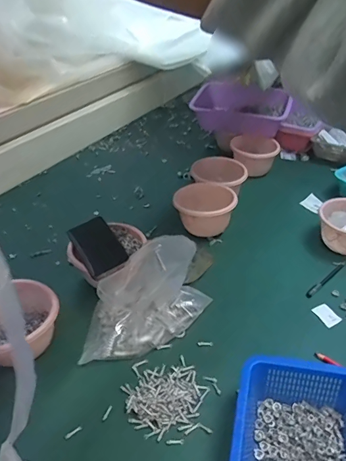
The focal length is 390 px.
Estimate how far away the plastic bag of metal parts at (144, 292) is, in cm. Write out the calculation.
Edges: (193, 241), (78, 363)
True size ~ 30.4 cm
Apparent size = sqrt((193 - 78)**2 + (363 - 241)**2) = 168 px
Distance from the camera = focal length * true size / apparent size = 390 * 30.4 / 168 = 70.6 cm
